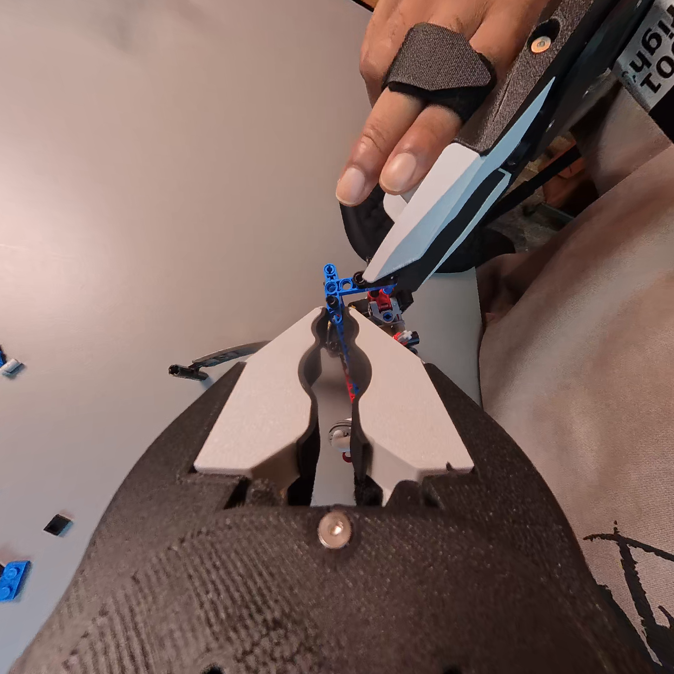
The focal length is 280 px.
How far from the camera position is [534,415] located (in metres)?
0.249

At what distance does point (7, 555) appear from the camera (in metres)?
0.150

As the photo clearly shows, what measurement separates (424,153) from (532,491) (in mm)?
122

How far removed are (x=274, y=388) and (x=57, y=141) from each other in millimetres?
272

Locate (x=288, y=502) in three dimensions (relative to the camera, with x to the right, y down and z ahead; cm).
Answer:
(-3.5, 12.0, 20.5)

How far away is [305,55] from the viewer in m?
0.326

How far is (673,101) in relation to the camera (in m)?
0.128

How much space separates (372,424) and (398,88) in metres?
0.135

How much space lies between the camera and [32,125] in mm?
203

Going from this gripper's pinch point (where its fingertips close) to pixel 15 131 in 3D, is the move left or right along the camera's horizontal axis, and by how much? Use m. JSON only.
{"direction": "left", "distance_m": 0.225}

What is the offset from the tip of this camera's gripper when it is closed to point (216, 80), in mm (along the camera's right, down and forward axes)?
(-116, -231, 119)

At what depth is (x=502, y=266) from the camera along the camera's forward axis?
367 millimetres

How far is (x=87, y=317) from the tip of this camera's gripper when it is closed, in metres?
0.170

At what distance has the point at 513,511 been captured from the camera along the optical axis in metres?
0.057

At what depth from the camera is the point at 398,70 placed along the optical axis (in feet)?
0.381

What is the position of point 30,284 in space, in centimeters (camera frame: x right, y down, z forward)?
(-19.6, -3.3, 18.1)

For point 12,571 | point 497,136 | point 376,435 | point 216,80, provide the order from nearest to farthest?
1. point 376,435
2. point 497,136
3. point 12,571
4. point 216,80

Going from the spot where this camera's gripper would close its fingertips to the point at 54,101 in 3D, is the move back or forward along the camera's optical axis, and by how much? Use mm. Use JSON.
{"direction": "forward", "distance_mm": 59}

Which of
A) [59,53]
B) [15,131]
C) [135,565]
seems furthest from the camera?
[59,53]

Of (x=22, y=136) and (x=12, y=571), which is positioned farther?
(x=22, y=136)

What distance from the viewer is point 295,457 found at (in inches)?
2.71

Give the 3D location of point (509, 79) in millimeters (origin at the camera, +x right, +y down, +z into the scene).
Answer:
(61, -91, 101)

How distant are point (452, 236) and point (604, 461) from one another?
0.194 meters

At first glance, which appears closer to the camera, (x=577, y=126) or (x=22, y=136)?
(x=22, y=136)

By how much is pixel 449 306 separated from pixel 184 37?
1.224ft

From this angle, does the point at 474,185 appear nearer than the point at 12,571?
Yes

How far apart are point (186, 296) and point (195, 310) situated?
12 mm
